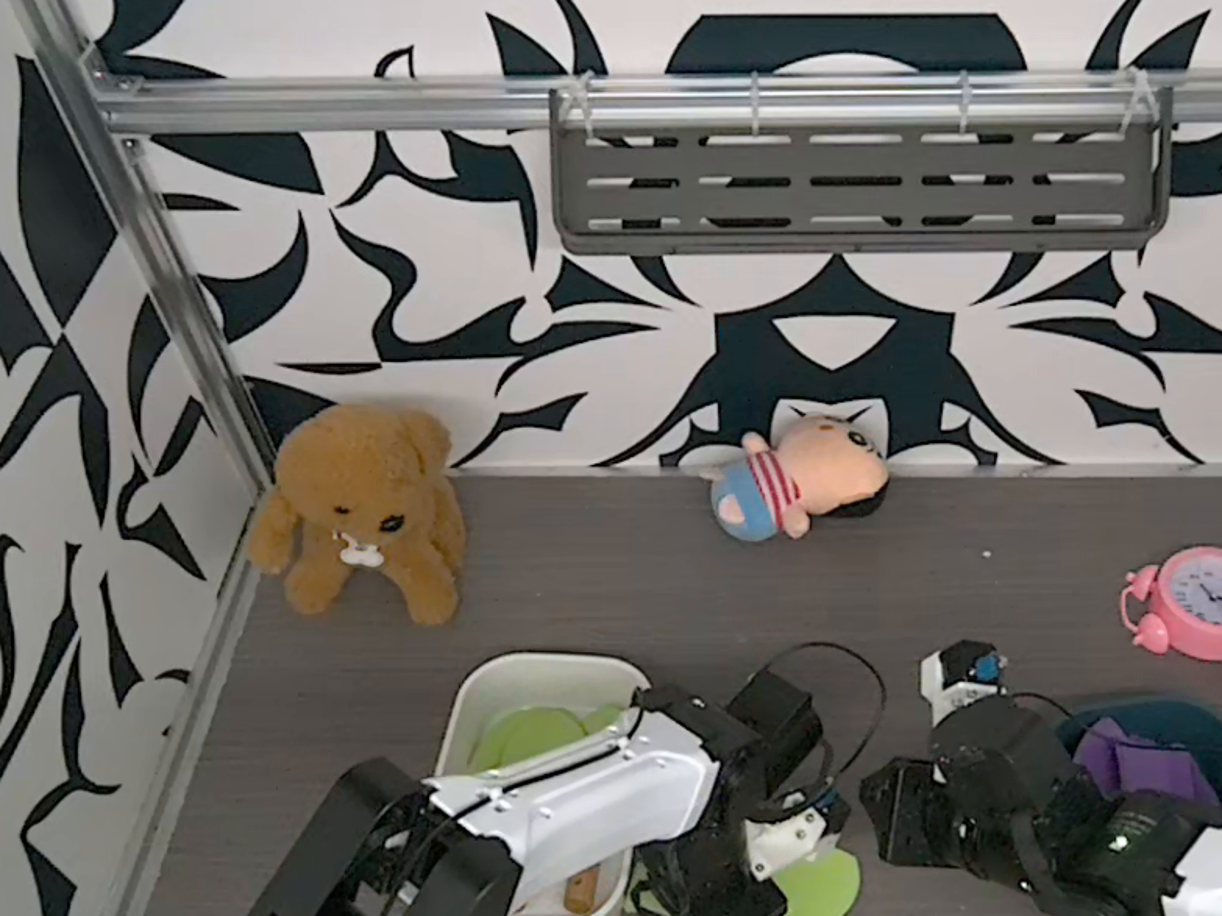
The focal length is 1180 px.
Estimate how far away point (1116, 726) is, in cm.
98.5
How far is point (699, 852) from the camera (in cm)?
62.8
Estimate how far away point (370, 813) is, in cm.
49.9
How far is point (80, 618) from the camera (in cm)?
95.9
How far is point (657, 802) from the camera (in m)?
0.59
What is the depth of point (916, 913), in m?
0.93
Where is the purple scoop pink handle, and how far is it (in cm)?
(1108, 762), 95.7 cm
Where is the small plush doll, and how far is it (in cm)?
(824, 465), 113.4 cm
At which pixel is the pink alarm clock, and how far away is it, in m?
(1204, 600), 1.097 m
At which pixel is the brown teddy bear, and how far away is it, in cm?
(362, 486), 97.1 cm
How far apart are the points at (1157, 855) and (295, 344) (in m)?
0.93
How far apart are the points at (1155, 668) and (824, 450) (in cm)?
37.1
